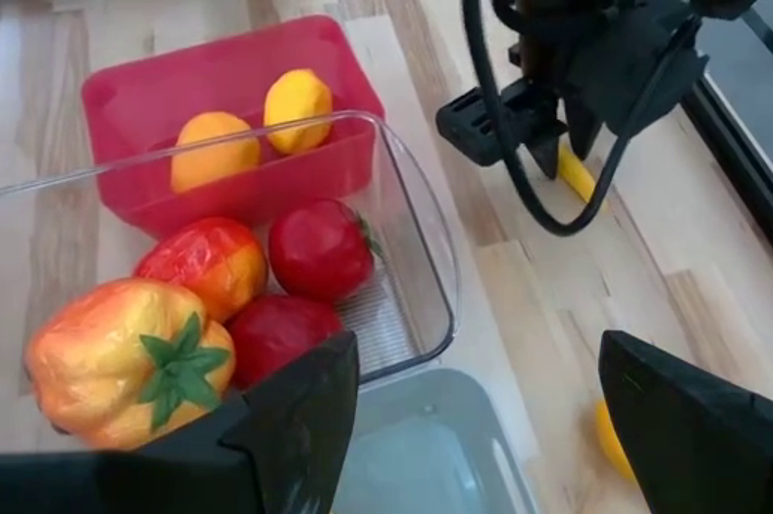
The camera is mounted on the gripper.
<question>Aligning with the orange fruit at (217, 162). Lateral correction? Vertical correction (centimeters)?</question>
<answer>left 15.5 centimetres / up 1.4 centimetres</answer>
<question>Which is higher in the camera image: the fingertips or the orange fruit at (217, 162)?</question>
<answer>the orange fruit at (217, 162)</answer>
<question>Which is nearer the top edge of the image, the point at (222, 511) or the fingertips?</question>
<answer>the fingertips</answer>
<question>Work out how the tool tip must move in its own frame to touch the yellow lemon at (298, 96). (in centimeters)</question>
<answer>left 11.1 centimetres / up 5.4 centimetres / forward 28.2 centimetres</answer>
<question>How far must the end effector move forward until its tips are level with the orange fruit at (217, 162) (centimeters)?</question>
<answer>23.1 centimetres</answer>
